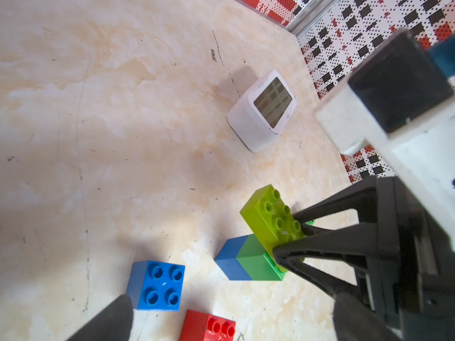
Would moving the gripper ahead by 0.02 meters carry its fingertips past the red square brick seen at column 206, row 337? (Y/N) N
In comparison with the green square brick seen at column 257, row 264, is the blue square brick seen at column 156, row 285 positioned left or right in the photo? left
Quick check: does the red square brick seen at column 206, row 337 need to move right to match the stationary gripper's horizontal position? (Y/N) Y
